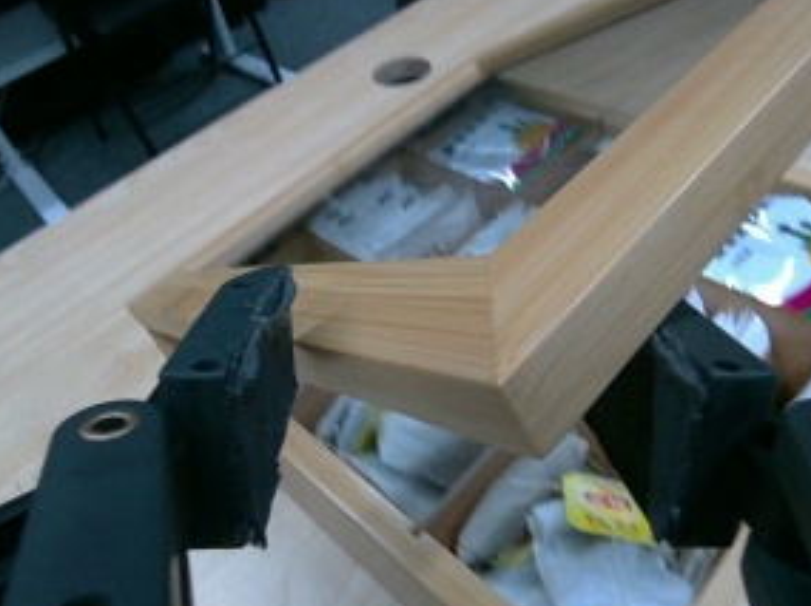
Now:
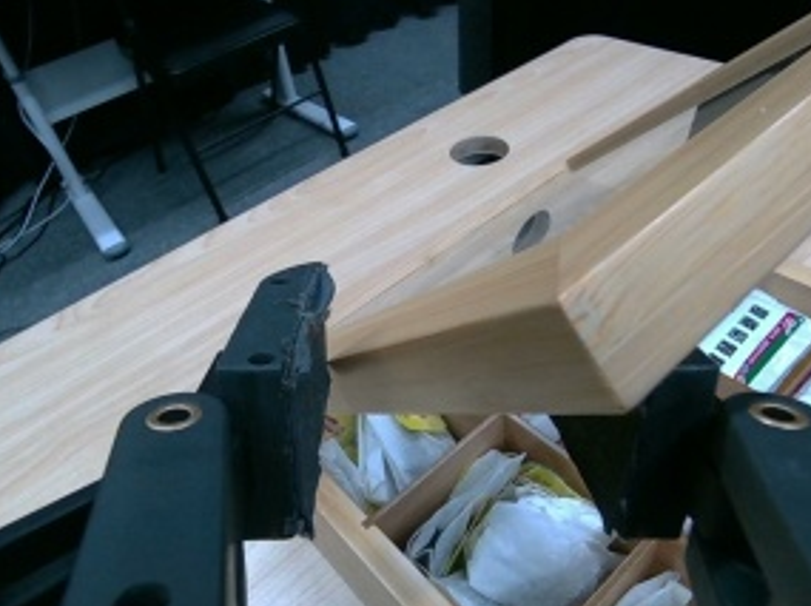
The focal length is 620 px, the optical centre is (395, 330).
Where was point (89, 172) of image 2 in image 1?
[26, 146]
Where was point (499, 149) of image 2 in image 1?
[422, 69]
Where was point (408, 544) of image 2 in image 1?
[318, 426]
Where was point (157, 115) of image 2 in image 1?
[92, 81]
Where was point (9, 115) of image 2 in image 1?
out of view
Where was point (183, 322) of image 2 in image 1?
[110, 263]
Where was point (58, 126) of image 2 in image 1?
out of view
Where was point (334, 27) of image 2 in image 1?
out of view
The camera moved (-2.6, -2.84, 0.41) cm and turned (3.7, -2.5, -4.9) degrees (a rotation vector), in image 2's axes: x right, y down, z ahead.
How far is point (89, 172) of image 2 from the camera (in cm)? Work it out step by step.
Match in image 1: (26, 146)
Lens distortion: small
With the camera's turn undone = (26, 146) rotated by (-3.7, 2.5, 4.9) degrees = (82, 164)
Shift in y = 164 - 172 = -8 px, too small to triangulate
Depth ~ 203.2 cm
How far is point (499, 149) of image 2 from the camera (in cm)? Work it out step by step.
Match in image 1: (422, 69)
Lens distortion: small
With the camera's turn undone = (422, 69) rotated by (-3.7, 2.5, 4.9) degrees = (468, 118)
Shift in x = 468 - 499 = -31 px
Pixels from centre = 468 - 395 = 73 px
Depth = (focal length * move right - pixels from centre * move ahead) / shift = (620 * (-2.6) - 73 * 0.41) / (-31) = (-1612 - 29.93) / (-31) = -1641.93 / (-31) = 53.0 cm
